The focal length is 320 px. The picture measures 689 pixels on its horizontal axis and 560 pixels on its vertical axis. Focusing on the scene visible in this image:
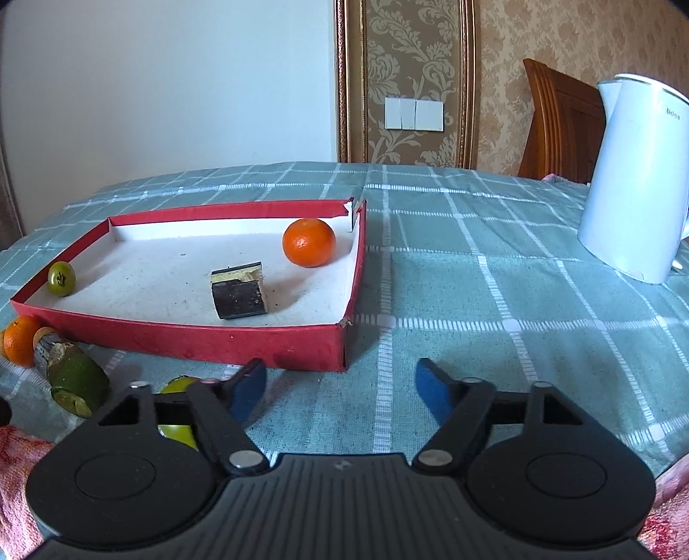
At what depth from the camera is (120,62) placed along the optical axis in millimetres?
611

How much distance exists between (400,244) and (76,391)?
291 mm

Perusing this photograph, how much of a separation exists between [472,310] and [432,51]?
828mm

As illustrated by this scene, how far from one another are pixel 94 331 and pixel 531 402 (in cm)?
24.9

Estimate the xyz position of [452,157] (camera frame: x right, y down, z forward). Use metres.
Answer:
(0.328, -0.386, 0.865)

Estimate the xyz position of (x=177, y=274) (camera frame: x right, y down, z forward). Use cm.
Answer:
(-15.0, -1.2, 26.6)

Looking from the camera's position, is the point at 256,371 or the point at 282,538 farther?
the point at 256,371

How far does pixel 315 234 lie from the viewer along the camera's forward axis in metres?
0.254

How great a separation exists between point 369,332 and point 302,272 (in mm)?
88

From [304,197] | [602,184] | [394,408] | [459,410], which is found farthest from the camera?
[304,197]

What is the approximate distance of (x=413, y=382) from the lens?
17.0 centimetres

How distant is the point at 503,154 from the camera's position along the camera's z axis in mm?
926

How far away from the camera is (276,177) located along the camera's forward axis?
539mm

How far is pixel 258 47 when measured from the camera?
688 mm

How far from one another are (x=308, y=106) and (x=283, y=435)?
88.9 centimetres

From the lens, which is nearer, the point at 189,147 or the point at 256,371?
the point at 256,371

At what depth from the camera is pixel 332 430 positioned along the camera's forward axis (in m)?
0.146

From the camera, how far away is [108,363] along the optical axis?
0.575 ft

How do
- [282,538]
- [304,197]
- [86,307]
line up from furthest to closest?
[304,197] → [86,307] → [282,538]

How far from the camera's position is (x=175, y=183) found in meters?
0.575

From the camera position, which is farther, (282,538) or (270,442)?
(270,442)

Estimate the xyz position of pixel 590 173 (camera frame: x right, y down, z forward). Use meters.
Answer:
(0.899, -0.414, 0.855)

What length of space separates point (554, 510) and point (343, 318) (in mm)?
134
